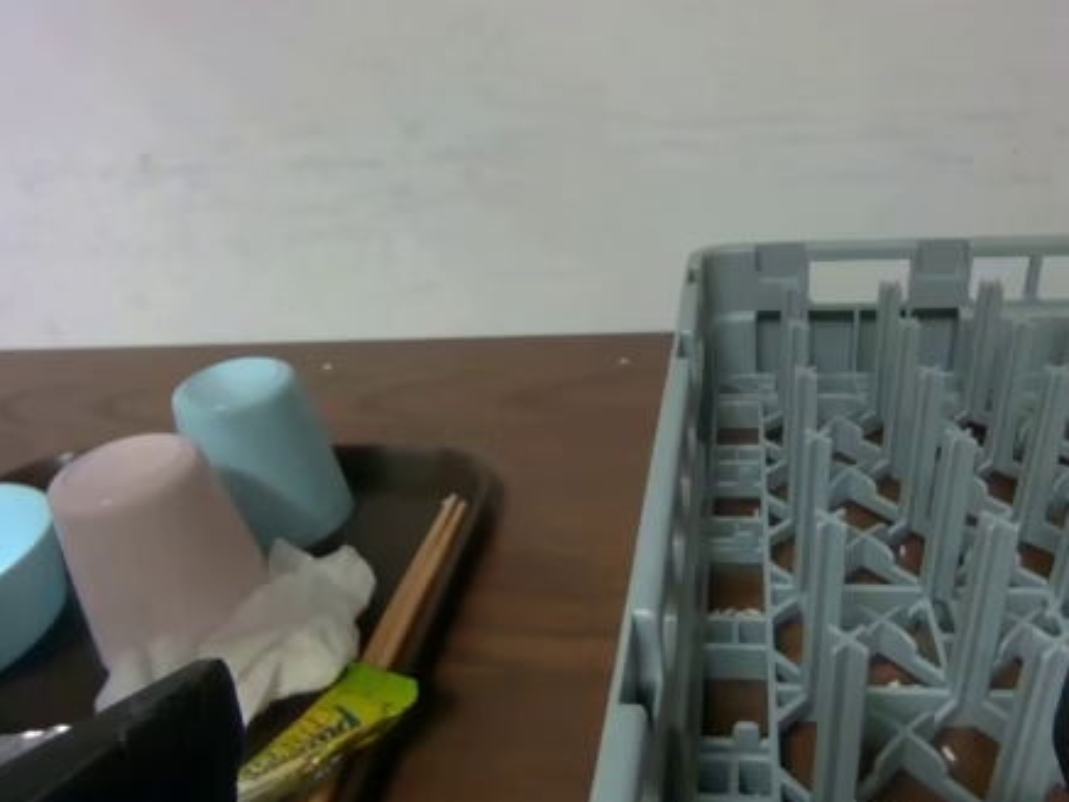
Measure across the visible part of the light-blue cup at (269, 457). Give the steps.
Real span ≈ 10.0 cm
Endpoints: (214, 365), (319, 539)
Span in the image = √((319 - 214)² + (539 - 365)²) = 203 px
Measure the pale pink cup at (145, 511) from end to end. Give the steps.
Real span ≈ 9.1 cm
Endpoints: (118, 440), (195, 643)
Span in the image = √((195 - 118)² + (643 - 440)²) = 217 px
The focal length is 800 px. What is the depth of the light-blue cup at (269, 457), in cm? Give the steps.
Depth = focal length · real span / span in the image = 800 · 10.0 / 203 = 39.4 cm
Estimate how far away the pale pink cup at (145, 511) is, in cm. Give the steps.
Depth = focal length · real span / span in the image = 800 · 9.1 / 217 = 33.5 cm
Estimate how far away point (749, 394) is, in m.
0.48
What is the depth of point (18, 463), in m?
0.50
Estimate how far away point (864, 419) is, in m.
0.46
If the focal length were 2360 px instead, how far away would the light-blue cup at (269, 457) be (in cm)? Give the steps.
Depth = focal length · real span / span in the image = 2360 · 10.0 / 203 = 116.3 cm
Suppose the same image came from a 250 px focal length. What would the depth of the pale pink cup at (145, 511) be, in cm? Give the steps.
Depth = focal length · real span / span in the image = 250 · 9.1 / 217 = 10.5 cm
